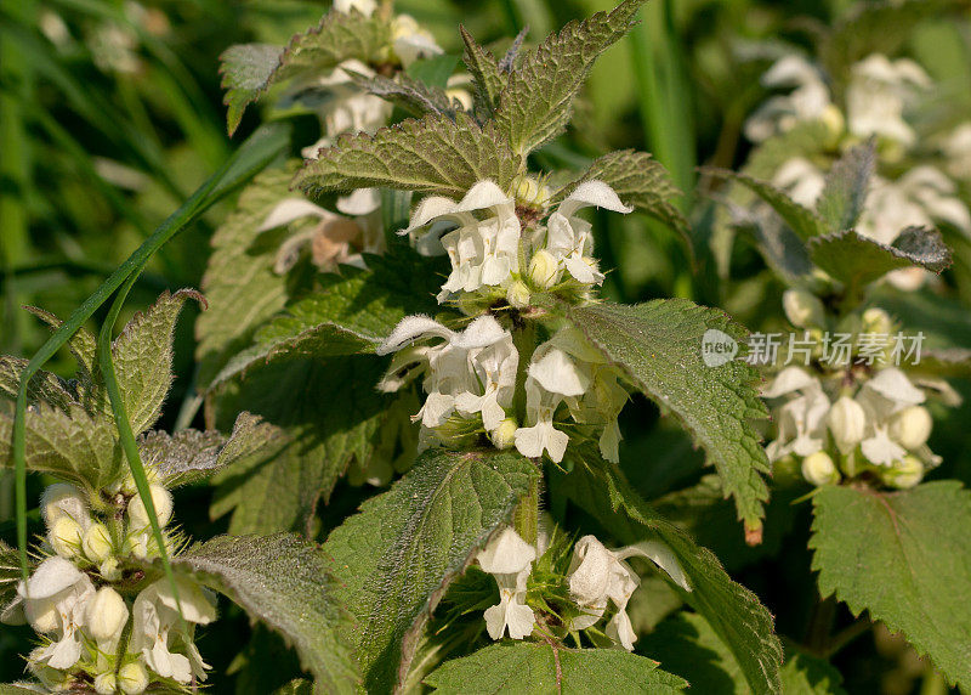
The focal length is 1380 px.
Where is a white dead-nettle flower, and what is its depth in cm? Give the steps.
Position in the image: (456, 368)
Edge pixels: (382, 343), (514, 386)
Size in pixels = √((514 - 382)² + (386 - 343)²) = 139 px
True size ≈ 2.4 cm
Distance = focal length × true size / size in pixels = 1380 × 2.4 / 139 = 23.8 cm
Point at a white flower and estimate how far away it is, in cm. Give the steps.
Position in the image: (471, 236)
Edge pixels: (433, 196), (509, 277)
Size in pixels = √((509 - 433)² + (277 - 196)²) = 111 px
True size ≈ 1.9 cm
Distance = focal length × true size / size in pixels = 1380 × 1.9 / 111 = 23.6 cm
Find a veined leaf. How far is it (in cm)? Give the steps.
Position in the image: (691, 384)
Edge pixels: (613, 304), (766, 498)
Size in pixels = √((766 - 613)² + (498 - 304)²) = 247 px
True size ≈ 4.0 cm
Distance = focal length × true size / size in pixels = 1380 × 4.0 / 247 = 22.3 cm
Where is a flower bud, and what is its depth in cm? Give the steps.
Position in the image: (846, 423)
Edge pixels: (845, 396), (849, 452)
Size in pixels = √((849 - 845)² + (452 - 396)²) = 56 px
True size ≈ 1.2 cm
Distance = focal length × true size / size in pixels = 1380 × 1.2 / 56 = 29.6 cm
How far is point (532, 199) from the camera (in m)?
0.24
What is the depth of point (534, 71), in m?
0.23
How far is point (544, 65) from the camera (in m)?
0.23
